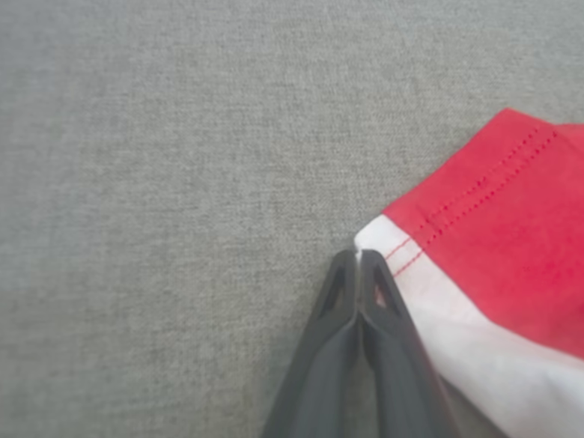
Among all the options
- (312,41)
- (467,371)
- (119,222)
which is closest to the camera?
(467,371)

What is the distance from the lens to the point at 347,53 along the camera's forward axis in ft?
0.44

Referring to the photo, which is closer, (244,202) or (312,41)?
(244,202)

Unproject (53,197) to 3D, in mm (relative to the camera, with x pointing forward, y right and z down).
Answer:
(105, -60, -5)

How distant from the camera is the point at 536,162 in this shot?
10.9cm

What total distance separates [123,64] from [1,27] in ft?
0.15

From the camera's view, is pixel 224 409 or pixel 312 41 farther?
pixel 312 41

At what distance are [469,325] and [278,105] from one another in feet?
0.29

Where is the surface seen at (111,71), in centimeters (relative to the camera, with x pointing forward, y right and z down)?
(12.5, -5.5, -4.6)

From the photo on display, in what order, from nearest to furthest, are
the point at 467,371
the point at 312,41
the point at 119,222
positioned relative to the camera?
the point at 467,371 → the point at 119,222 → the point at 312,41

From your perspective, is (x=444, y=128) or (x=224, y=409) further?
(x=444, y=128)

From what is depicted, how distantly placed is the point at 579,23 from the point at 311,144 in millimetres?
163

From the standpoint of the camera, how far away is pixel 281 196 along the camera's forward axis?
10.6cm

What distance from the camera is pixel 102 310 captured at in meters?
0.09

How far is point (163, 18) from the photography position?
5.47 inches

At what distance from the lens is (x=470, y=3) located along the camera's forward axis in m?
0.16

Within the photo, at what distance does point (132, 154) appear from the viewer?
11.1 centimetres

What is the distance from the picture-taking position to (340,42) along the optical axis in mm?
137

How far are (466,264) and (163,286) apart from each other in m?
0.08

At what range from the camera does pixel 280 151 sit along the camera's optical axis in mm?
113

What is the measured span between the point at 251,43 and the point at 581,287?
13.4 centimetres

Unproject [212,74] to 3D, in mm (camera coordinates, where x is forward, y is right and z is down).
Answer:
(126, -25, -47)
